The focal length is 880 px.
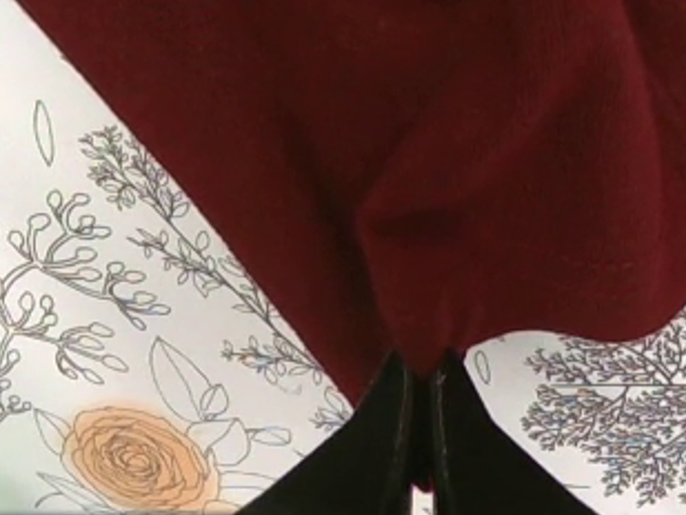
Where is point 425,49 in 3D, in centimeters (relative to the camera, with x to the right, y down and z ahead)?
(1.3, -3.3, 13.9)

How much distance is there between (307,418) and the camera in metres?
0.204

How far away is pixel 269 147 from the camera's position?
0.512ft

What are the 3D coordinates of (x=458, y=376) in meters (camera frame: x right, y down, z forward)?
(0.017, 0.017, 0.127)

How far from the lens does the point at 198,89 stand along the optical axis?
0.152 m

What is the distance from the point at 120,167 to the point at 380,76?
0.060 metres

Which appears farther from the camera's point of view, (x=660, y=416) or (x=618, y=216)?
(x=660, y=416)

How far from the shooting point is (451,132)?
14.2 centimetres

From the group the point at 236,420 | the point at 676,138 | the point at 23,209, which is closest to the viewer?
the point at 676,138

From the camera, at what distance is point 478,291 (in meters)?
0.158

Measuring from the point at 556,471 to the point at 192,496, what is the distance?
3.73 inches

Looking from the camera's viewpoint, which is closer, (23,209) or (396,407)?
(396,407)

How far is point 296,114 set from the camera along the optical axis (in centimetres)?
15.2

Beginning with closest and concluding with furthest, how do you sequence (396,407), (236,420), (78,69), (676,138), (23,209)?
(396,407)
(676,138)
(78,69)
(23,209)
(236,420)

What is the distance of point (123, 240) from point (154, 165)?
0.069ft

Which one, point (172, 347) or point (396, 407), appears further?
point (172, 347)

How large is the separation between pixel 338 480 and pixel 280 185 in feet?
0.264

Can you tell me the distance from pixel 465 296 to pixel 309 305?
3.3 cm

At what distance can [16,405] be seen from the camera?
225mm

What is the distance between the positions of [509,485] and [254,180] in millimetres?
89

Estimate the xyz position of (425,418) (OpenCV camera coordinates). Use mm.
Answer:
(11, 21, 113)

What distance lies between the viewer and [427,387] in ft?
0.405

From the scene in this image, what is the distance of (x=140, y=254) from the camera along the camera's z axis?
0.187 metres
